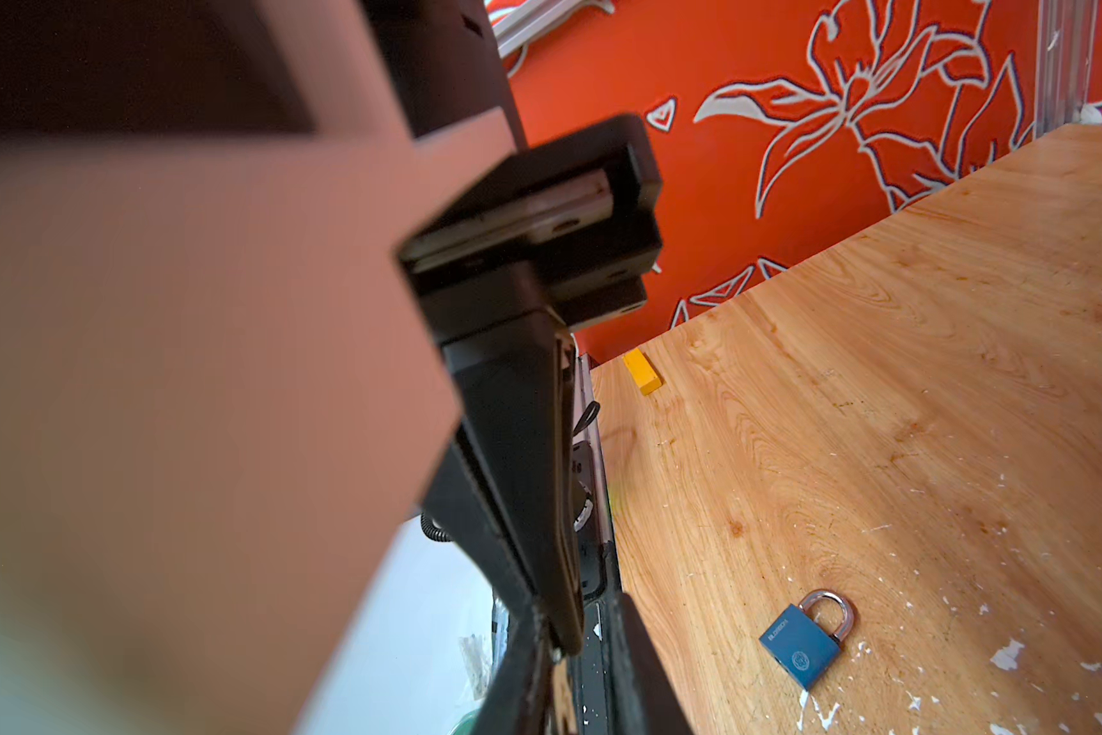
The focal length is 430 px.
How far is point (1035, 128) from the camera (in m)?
0.608
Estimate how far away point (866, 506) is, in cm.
34.6
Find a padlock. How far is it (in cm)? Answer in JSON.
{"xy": [796, 641], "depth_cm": 29.3}
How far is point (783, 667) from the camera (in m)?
0.297
